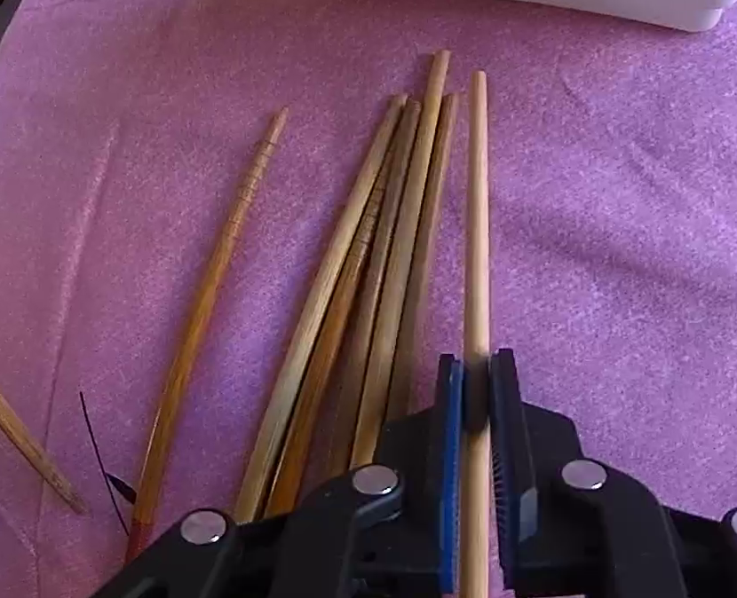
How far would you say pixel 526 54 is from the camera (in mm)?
139

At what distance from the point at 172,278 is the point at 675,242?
151 mm

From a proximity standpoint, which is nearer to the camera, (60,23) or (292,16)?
(292,16)

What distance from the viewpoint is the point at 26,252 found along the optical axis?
0.206 meters

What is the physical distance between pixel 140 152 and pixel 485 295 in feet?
0.451

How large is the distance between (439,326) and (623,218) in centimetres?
5.5

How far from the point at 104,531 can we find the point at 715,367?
21.0 centimetres

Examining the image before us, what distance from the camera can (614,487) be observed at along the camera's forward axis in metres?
0.076

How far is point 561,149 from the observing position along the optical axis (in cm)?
13.5

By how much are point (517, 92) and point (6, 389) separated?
0.238 m

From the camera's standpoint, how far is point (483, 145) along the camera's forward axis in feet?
0.454

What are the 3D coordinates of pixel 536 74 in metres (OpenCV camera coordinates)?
(0.045, -0.062, 0.137)

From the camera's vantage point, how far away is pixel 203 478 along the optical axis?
0.163 m

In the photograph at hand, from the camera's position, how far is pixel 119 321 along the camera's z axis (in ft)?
0.591

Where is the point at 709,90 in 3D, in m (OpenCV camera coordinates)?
(0.091, -0.056, 0.120)

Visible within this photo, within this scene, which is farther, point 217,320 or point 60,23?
point 60,23

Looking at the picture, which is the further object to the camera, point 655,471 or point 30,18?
point 30,18

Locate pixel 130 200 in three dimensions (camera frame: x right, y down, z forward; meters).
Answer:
(-0.088, -0.033, 0.185)

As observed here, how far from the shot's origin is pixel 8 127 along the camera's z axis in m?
0.226

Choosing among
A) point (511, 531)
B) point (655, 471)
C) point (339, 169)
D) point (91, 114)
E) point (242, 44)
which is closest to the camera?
point (511, 531)

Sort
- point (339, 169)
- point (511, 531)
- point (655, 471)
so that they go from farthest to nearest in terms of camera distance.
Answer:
point (339, 169)
point (655, 471)
point (511, 531)

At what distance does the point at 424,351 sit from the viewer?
0.142 metres
